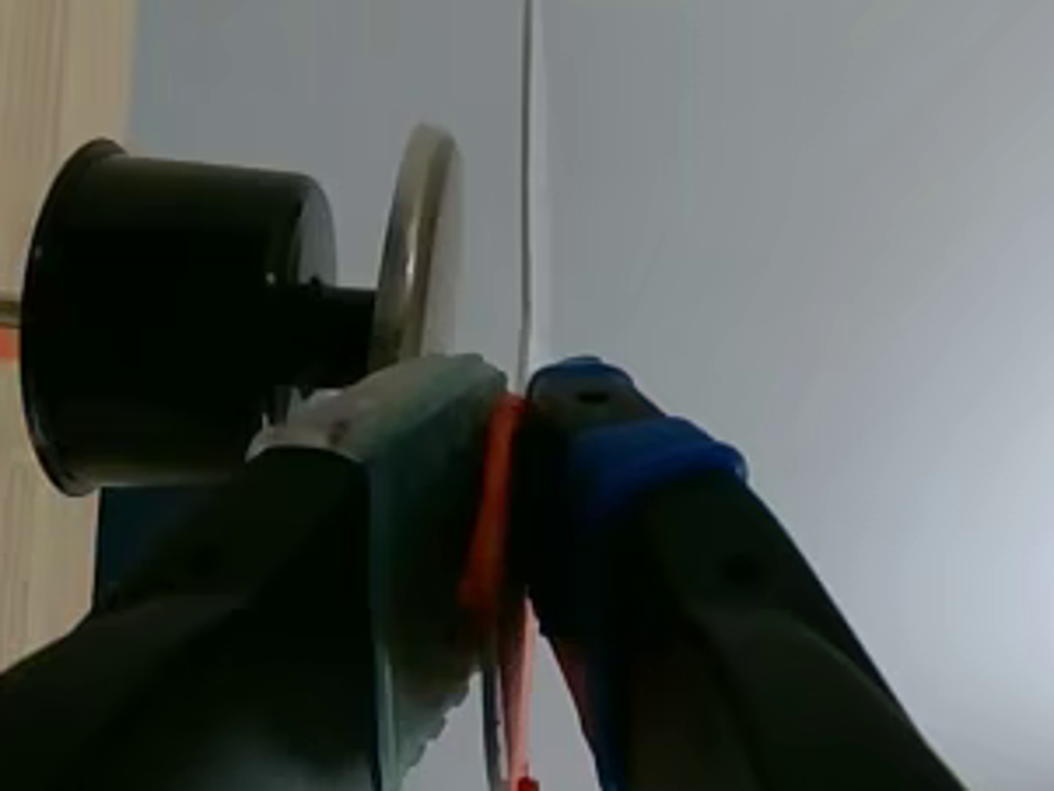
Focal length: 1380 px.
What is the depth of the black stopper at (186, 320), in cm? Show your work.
True span: about 3.5 cm
Edge pixels: (22, 320), (372, 320)
Apparent span = 372 - 22 = 350 px
Depth = focal length * true span / apparent span = 1380 * 3.5 / 350 = 13.8 cm
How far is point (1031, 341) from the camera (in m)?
1.509
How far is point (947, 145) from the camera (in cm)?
128.8
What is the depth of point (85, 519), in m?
0.509
